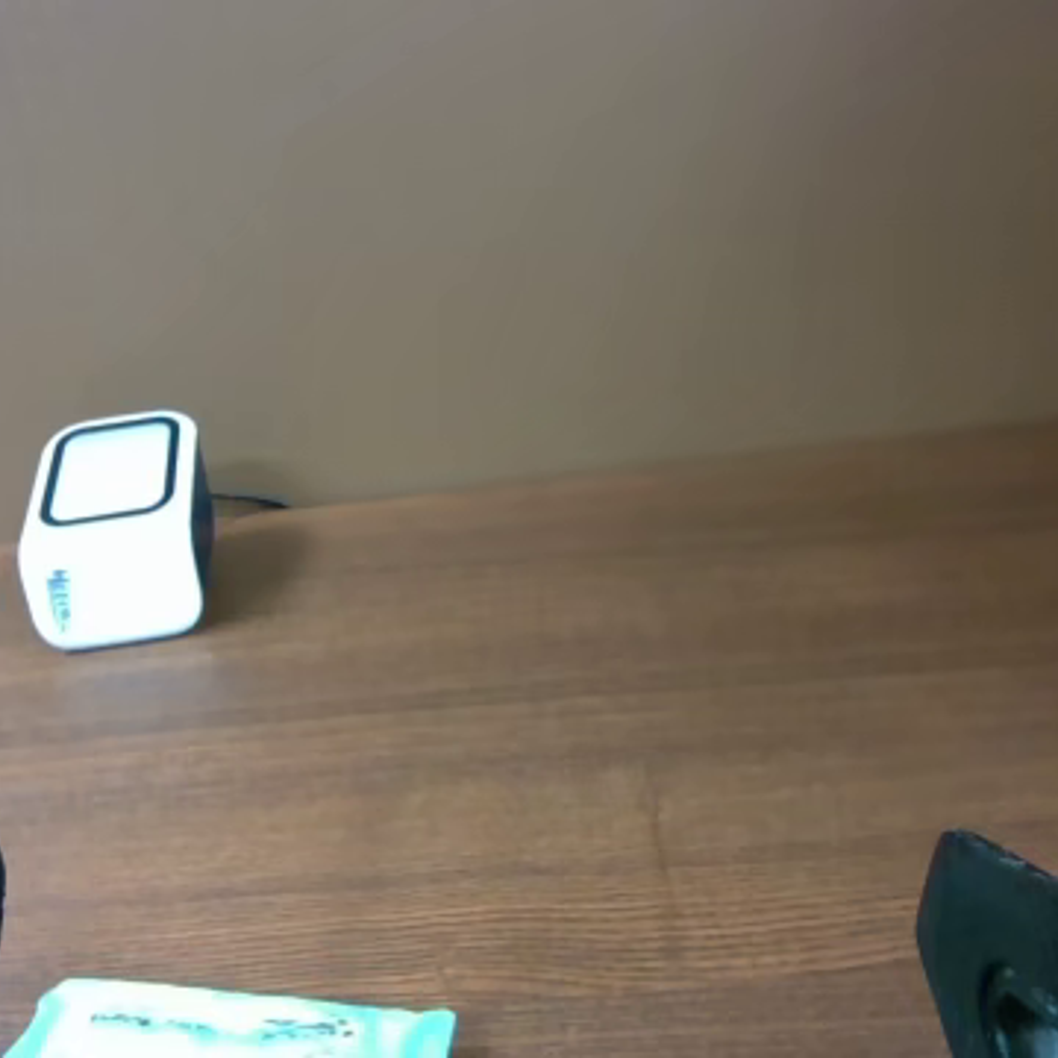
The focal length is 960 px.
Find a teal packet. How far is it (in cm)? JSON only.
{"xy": [127, 1015], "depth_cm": 26.7}
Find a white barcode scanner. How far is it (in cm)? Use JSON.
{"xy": [121, 512], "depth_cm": 49.5}
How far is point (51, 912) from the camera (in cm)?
34.0
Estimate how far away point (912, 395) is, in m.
0.62
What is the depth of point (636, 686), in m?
0.42
